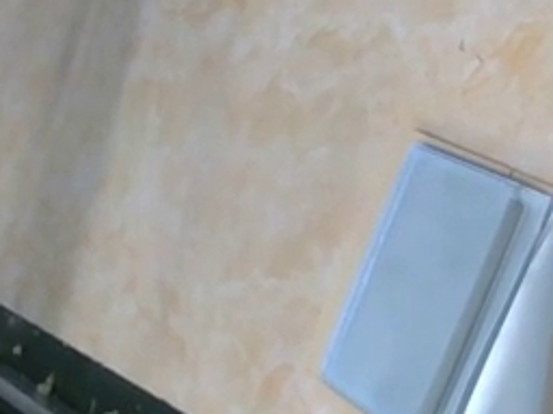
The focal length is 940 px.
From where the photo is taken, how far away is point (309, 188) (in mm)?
401

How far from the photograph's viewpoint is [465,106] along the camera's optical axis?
0.34 metres

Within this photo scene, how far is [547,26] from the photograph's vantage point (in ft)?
1.05

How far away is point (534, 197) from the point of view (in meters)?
0.29

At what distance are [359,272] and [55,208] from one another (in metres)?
0.29

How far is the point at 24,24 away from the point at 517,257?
494 millimetres

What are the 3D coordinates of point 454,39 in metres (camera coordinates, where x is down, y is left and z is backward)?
(-0.063, -0.068, -0.354)

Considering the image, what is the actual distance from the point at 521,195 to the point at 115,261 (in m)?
0.27

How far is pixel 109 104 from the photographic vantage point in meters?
0.57

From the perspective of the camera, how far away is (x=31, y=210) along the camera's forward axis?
0.62 metres

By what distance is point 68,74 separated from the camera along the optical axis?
624 millimetres

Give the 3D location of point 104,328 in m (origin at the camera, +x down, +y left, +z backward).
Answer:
(0.065, 0.088, -0.507)

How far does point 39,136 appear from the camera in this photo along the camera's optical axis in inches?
24.90

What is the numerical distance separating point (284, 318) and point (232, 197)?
0.07m

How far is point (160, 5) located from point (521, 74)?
275mm

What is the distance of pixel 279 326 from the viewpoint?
15.47 inches

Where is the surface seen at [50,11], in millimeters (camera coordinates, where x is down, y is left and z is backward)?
(-128, 146, -668)
